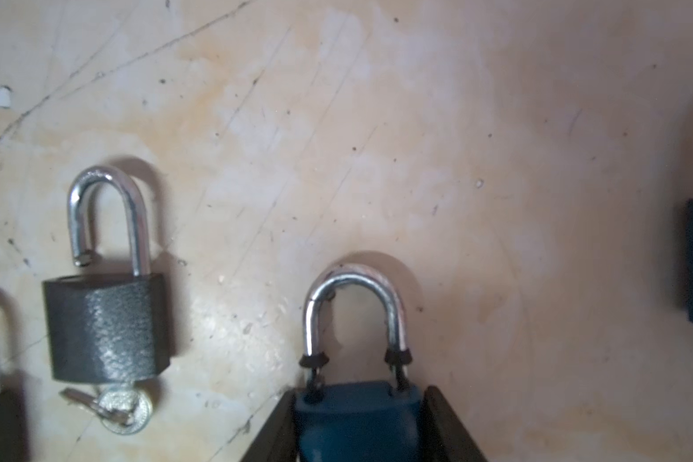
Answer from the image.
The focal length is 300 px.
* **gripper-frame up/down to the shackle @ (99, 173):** up: 65 mm
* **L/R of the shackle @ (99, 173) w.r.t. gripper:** left
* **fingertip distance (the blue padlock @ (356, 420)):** 14 mm
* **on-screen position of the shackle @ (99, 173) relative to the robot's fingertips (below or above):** above
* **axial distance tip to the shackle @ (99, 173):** 25 mm
